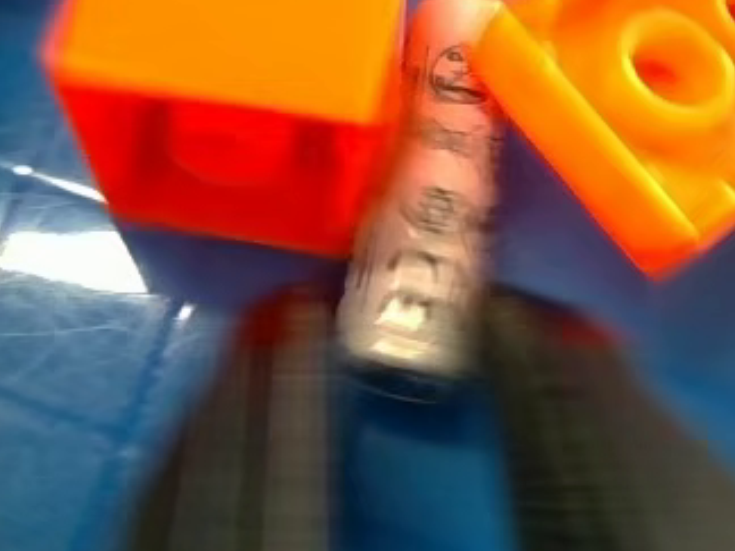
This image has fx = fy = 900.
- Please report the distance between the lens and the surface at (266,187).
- 10.4 cm
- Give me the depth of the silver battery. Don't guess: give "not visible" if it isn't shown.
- 10.3 cm
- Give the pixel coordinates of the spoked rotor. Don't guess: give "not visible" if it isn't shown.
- not visible
